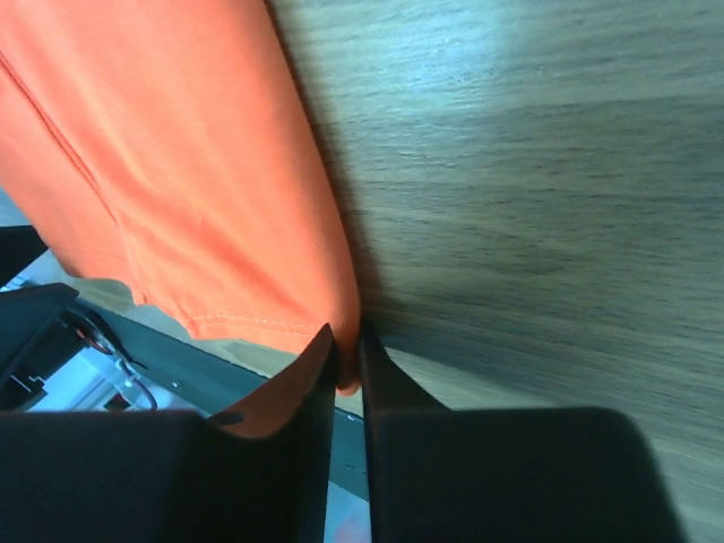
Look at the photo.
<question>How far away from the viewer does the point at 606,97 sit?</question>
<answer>63 millimeters</answer>
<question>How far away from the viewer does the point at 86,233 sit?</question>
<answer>217 millimeters</answer>
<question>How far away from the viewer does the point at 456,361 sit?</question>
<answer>132 millimeters</answer>
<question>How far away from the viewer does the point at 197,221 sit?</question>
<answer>143 millimeters</answer>
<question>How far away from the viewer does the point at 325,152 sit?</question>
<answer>102 millimeters</answer>
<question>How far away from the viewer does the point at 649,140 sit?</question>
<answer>64 millimeters</answer>
